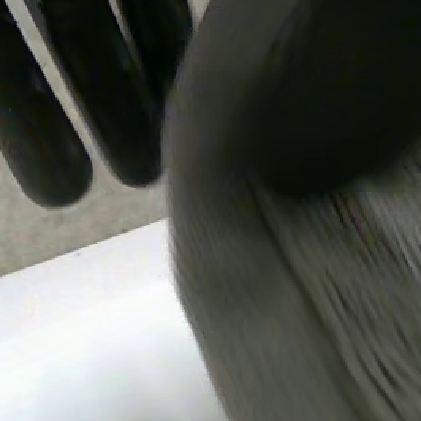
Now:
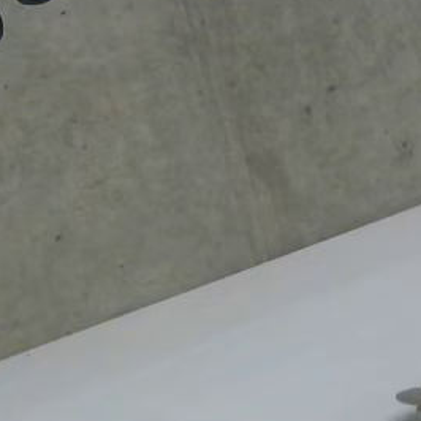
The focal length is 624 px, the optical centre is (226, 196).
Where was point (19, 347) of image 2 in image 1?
[66, 246]
